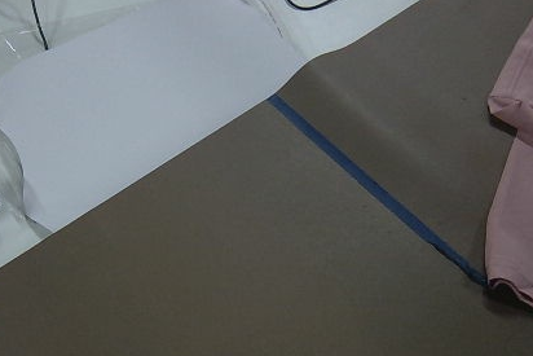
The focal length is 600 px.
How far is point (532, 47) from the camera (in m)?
0.534
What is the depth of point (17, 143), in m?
0.684
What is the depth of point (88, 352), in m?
0.440
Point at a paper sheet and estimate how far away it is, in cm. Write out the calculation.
Position in the image: (101, 108)
Opposite edges: (21, 157), (258, 9)
Span in the image = √((258 − 21)² + (157 − 9)²) = 279 px
Actual span ≈ 33.6 cm
Distance from the camera = focal length × actual span / span in the image = 600 × 33.6 / 279 = 72.3 cm
